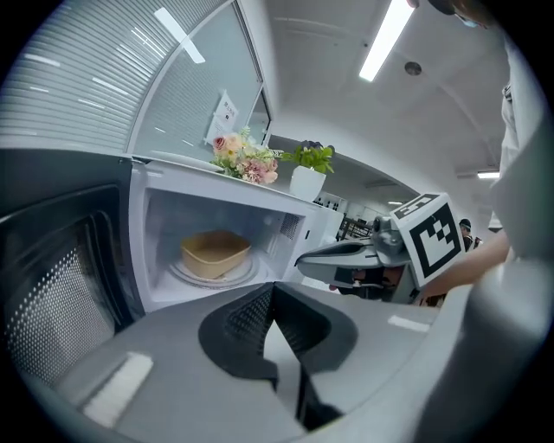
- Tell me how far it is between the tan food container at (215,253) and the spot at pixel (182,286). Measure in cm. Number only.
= 12.4
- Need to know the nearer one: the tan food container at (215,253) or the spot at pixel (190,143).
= tan food container at (215,253)
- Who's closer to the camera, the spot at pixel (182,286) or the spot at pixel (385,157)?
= spot at pixel (182,286)
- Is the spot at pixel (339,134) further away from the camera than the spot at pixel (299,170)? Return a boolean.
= true
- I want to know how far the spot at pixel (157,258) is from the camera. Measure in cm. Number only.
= 23.1
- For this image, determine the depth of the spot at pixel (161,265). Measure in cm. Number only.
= 21.9
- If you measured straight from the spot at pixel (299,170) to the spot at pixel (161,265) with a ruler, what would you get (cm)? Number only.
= 36.6
